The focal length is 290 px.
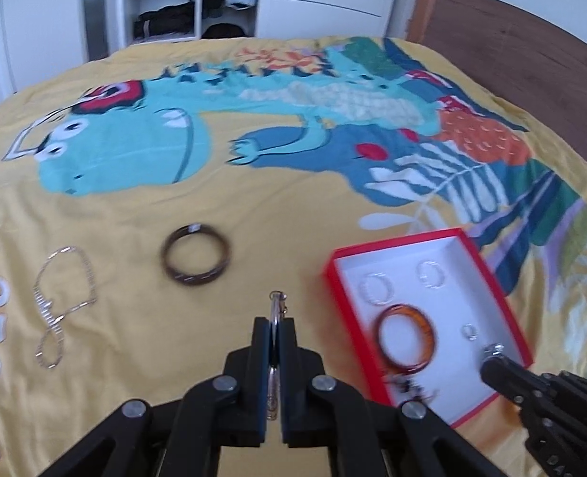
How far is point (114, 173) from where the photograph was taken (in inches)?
14.38

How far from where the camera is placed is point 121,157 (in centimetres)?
39.0

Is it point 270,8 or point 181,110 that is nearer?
point 181,110

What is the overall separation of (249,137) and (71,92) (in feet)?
2.020

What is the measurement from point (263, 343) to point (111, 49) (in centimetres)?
212.3

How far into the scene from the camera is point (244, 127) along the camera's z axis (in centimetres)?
47.8

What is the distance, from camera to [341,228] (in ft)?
1.163

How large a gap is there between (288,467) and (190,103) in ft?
2.001

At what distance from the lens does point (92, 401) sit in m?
0.181

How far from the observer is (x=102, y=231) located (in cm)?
29.6

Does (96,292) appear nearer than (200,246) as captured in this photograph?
Yes

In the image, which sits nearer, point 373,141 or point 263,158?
point 263,158

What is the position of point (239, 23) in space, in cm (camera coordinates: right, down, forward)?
(-31.5, -137.5, 147.3)

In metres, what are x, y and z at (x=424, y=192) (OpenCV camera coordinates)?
(0.209, -0.074, 0.429)

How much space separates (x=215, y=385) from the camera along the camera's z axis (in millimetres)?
75

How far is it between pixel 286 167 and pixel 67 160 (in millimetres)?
374

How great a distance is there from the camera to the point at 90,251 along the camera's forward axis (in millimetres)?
277

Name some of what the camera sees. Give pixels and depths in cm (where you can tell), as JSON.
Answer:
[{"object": "dark brown bangle", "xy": [195, 259]}, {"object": "yellow dinosaur-print bedspread", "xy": [260, 195], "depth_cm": 37.2}, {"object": "rhinestone necklace", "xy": [62, 302]}, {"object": "red-rimmed white box", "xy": [472, 245], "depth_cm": 33.3}]
